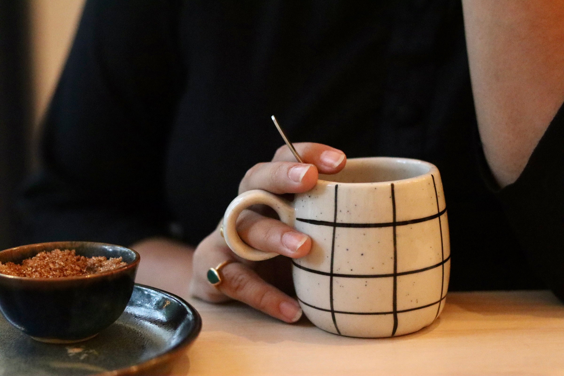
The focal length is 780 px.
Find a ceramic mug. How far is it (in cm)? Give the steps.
Location: (365, 247)
Edges: (228, 208), (449, 270)
Size in pixels = √((449 - 228)² + (270 - 208)²) = 230 px
Actual size ≈ 12.3 cm
Depth = focal length · actual size / size in pixels = 780 · 12.3 / 230 = 41.7 cm
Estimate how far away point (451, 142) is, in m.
0.573
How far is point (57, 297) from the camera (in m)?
0.394
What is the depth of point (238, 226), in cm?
45.5
